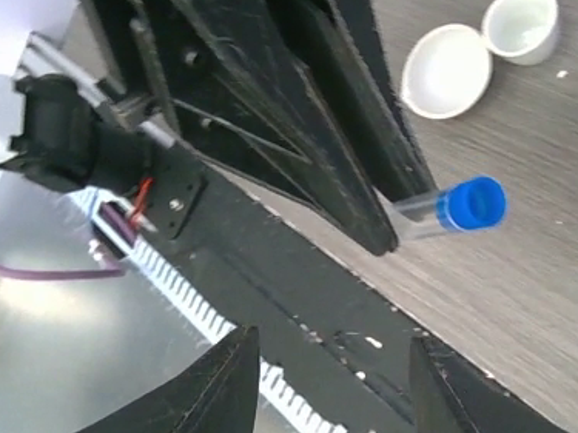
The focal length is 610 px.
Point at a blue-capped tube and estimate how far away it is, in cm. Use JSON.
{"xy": [472, 207], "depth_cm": 14.9}
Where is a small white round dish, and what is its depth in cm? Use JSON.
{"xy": [449, 65], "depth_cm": 41.6}
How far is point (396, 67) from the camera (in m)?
0.46
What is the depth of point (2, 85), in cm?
46.4
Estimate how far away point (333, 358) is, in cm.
46.4
